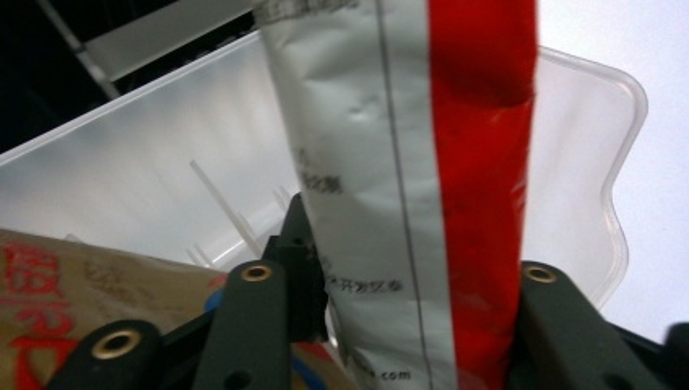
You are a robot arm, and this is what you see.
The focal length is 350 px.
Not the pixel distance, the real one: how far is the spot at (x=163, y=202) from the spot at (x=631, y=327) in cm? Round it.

19 centimetres.

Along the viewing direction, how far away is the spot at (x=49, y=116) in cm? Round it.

103 centimetres.

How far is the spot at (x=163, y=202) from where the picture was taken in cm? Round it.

15 centimetres.

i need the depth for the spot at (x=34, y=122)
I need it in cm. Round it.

104 centimetres.

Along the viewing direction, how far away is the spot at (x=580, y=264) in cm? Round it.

15 centimetres.

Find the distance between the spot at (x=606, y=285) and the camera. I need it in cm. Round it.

15 centimetres.

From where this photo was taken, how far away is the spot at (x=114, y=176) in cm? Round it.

13 centimetres.

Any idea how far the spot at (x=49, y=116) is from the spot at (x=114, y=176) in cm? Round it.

122 centimetres.

